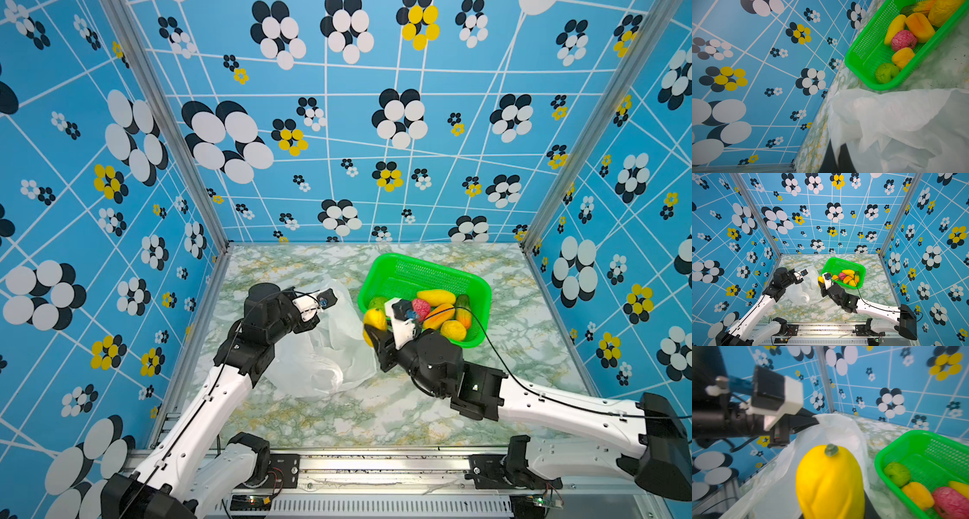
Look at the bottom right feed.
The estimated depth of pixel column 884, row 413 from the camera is 615mm.
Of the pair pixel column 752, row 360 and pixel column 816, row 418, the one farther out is pixel column 752, row 360.
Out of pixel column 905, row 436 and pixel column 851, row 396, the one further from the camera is pixel column 851, row 396.
